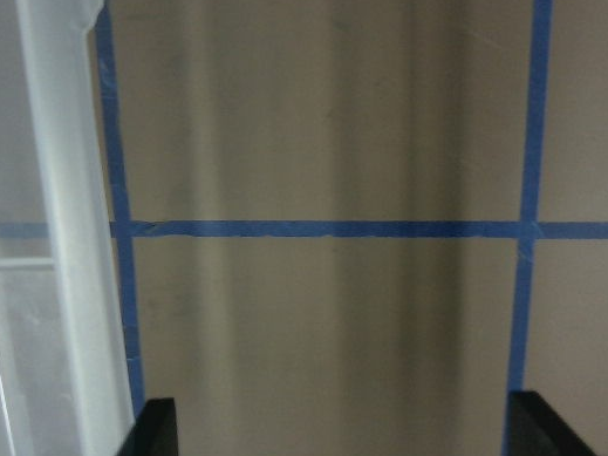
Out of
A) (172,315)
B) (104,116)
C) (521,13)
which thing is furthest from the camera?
(172,315)

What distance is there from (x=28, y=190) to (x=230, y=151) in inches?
4.81

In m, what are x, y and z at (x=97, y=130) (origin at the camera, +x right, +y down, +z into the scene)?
(-0.118, -0.056, 0.310)

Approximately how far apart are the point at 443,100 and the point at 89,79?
19.8 cm

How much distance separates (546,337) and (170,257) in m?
0.231

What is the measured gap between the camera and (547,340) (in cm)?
33.3

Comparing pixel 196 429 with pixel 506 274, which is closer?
pixel 506 274

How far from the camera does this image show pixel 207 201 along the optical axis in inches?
12.52

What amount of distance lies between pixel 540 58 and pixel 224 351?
24.9 centimetres

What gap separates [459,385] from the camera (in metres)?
0.342

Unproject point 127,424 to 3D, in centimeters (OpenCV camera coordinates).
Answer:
(-11.4, 12.7, 35.4)

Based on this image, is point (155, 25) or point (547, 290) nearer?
point (155, 25)

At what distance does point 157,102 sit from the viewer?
1.000 feet

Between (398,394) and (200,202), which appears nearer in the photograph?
(200,202)

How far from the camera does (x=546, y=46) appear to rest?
291 mm

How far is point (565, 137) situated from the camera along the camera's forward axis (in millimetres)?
303

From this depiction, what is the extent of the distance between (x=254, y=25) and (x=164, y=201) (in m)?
0.112

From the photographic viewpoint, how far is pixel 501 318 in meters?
0.330

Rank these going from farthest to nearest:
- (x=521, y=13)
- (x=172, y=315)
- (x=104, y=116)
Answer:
(x=172, y=315) > (x=104, y=116) > (x=521, y=13)

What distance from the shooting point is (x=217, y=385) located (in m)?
0.347

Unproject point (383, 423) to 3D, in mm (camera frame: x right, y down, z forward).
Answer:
(50, 124, 350)

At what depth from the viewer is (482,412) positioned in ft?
1.134

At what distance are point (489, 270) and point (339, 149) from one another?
0.114 m
